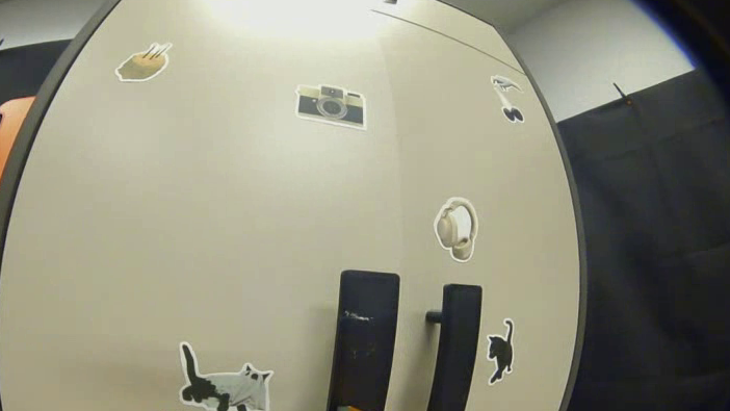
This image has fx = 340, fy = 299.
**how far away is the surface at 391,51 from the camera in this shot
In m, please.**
It's roughly 0.308 m from the lens.

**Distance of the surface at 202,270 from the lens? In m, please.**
About 0.171 m.

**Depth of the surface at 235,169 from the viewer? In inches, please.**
Looks like 7.9 in.

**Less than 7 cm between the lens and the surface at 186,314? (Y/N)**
N.

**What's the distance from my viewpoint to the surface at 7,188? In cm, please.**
Approximately 12.9 cm.

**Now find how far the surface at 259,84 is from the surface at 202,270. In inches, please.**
I get 6.4 in.

